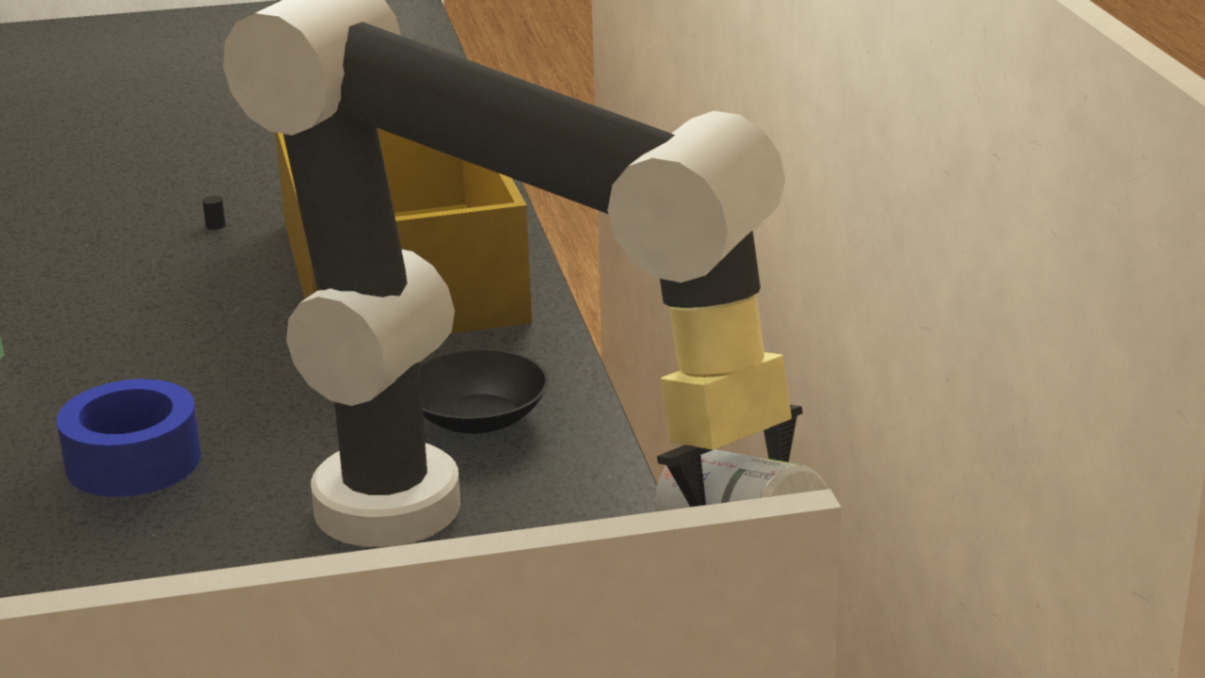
Of the two, the bowl at column 480, row 389 and the cap at column 214, row 212, the one nearest the camera is the bowl.
From where the picture was taken, the point at column 78, row 234 is about 6.7 ft away.
Of the point at column 24, row 186 and the point at column 302, row 121, the more remote from the camera is the point at column 24, row 186.
A string stretched from the bowl at column 480, row 389 to the point at column 302, row 121 would measure 1.4 ft.
The point at column 665, row 301 and the point at column 513, row 289 differ in depth, and the closer of them is the point at column 665, row 301.
From the camera's viewpoint, the farther of the point at column 66, row 424 and the point at column 407, row 153 is the point at column 407, row 153.
Measured point to point, the cap at column 214, row 212 and the point at column 513, row 289 are 1.3 ft apart.
